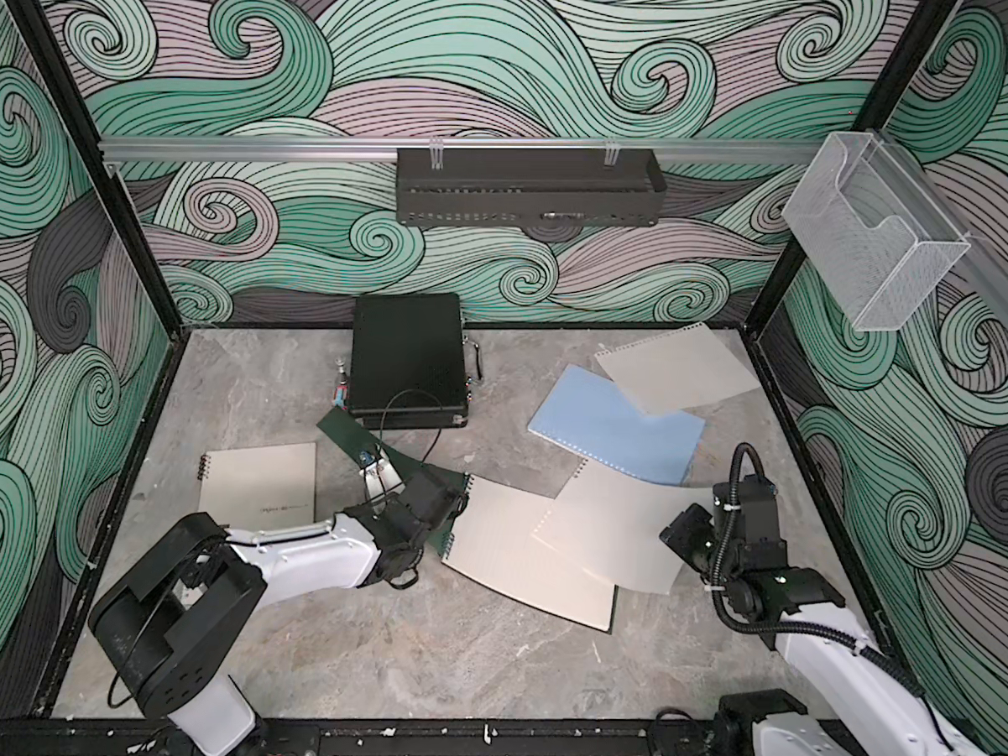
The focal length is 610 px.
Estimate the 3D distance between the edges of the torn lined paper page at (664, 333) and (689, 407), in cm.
18.0
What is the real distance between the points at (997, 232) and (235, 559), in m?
0.94
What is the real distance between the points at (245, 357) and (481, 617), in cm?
66.4
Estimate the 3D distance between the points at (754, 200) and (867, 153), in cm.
17.9
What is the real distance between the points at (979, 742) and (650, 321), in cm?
80.3
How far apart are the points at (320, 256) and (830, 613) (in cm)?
96.3
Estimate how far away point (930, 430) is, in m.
0.84
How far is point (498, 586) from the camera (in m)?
0.88
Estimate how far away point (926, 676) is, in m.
0.84
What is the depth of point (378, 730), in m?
0.78
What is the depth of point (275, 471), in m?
1.02
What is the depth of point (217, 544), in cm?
50.2
